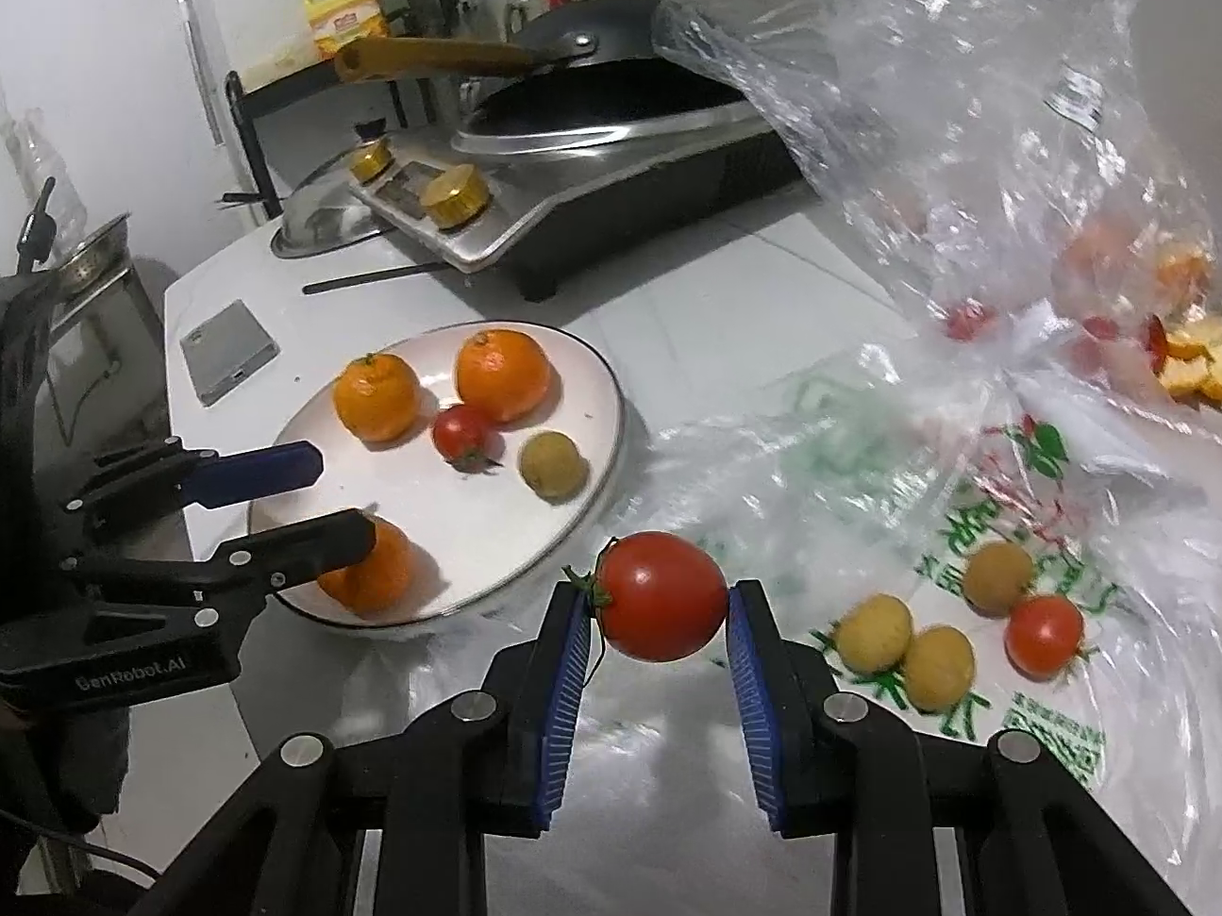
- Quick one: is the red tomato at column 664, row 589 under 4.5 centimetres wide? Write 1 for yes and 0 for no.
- 1
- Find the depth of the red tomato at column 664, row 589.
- The camera is 0.110 metres from the red tomato at column 664, row 589.
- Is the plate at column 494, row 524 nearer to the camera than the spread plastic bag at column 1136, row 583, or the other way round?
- The spread plastic bag is nearer.
